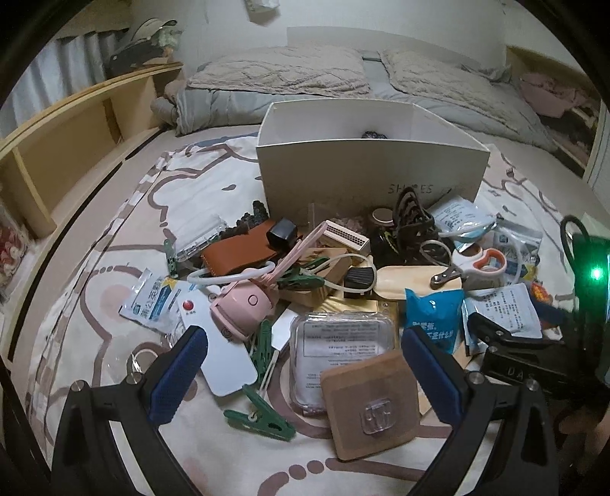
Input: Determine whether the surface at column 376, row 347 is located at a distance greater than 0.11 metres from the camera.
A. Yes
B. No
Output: A
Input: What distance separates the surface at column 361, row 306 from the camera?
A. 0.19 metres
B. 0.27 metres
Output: A
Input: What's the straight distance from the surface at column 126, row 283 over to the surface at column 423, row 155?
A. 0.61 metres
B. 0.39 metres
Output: B
